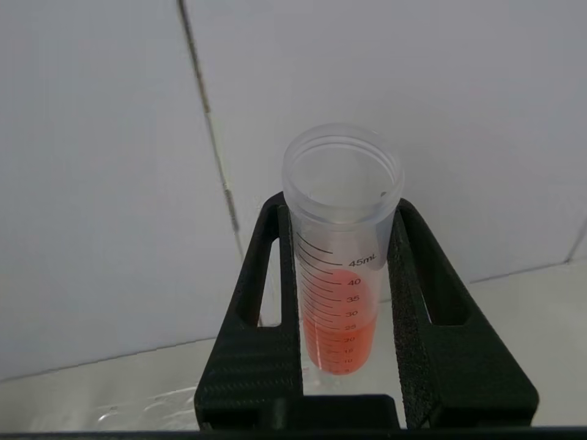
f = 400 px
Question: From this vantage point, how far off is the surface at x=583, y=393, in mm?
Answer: 377

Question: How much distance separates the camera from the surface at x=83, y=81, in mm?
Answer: 273

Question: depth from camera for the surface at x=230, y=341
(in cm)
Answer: 7.8

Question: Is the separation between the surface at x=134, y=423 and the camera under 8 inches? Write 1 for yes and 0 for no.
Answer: 0

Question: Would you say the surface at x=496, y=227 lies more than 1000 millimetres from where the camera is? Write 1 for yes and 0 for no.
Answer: 0

